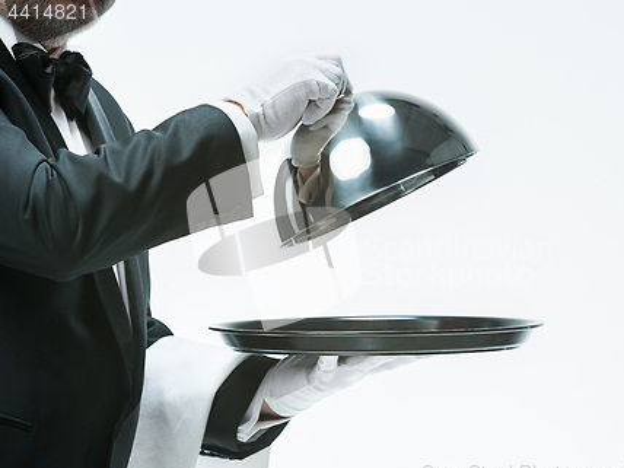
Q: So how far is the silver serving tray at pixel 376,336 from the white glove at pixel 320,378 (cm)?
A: 31.7 cm
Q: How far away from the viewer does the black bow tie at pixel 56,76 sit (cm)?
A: 118.2 cm
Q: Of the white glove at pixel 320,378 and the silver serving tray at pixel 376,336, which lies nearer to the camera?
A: The silver serving tray
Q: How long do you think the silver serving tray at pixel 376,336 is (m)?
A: 0.331 m
